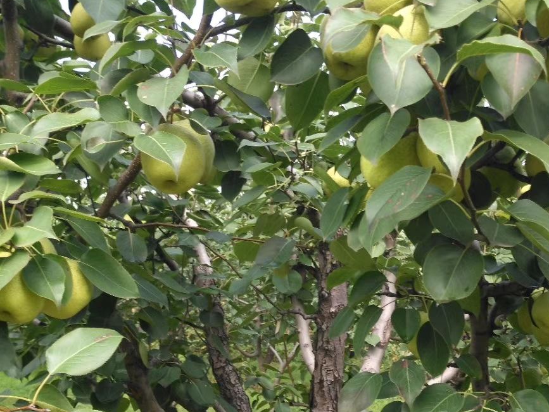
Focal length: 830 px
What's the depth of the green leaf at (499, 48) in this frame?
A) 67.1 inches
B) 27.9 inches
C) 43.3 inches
B)
